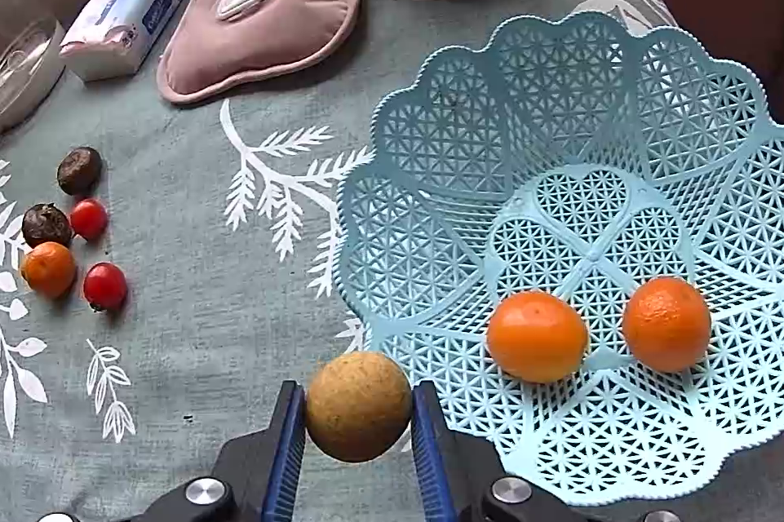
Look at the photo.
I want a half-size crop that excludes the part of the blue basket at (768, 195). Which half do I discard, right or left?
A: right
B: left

A

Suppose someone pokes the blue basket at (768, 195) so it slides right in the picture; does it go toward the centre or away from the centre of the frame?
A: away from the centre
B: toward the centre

A

